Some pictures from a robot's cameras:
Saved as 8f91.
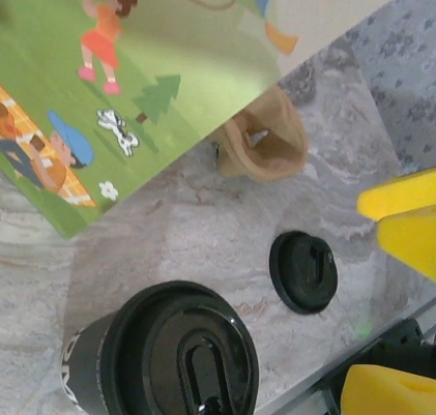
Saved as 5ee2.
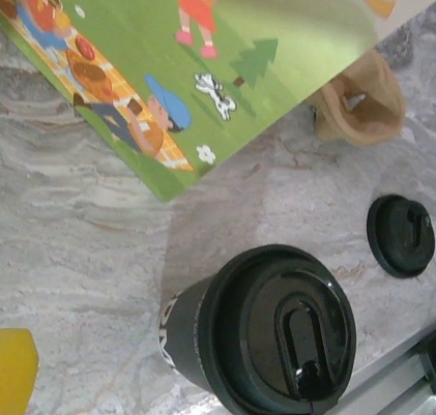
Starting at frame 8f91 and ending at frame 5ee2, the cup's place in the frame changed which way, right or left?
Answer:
right
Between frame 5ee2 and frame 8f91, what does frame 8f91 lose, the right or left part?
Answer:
left
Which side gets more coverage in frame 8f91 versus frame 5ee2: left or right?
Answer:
right
